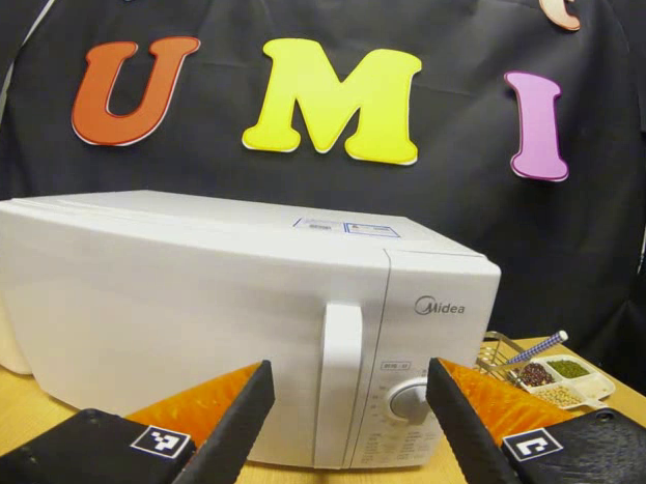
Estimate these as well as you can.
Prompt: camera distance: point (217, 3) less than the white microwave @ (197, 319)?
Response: no

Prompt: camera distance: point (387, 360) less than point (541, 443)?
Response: no

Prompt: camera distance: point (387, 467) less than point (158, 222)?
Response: no

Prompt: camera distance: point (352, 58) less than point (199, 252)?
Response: no

